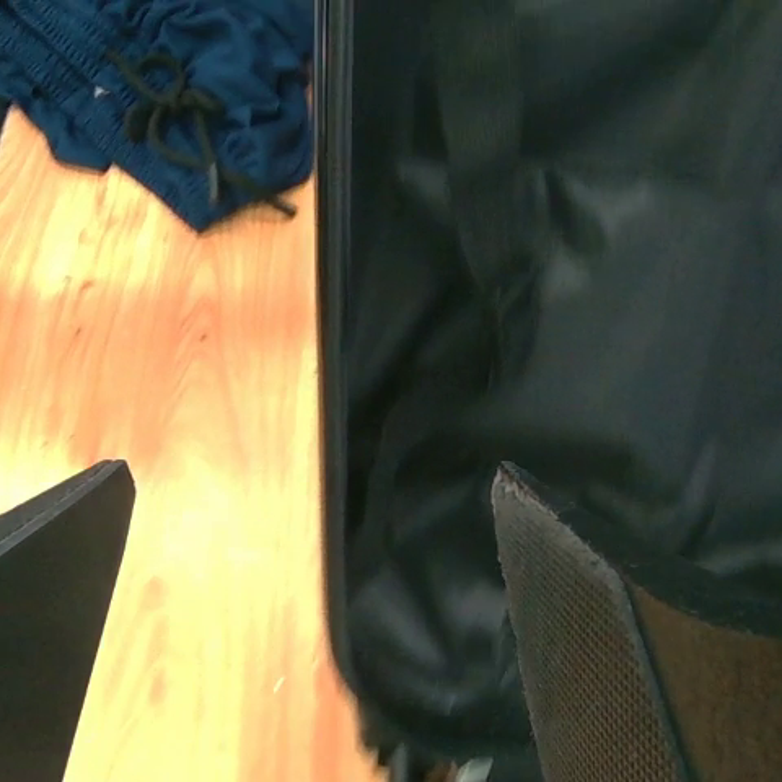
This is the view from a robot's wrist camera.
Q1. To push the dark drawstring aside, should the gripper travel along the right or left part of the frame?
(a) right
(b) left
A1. b

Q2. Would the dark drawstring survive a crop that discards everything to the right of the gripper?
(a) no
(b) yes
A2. b

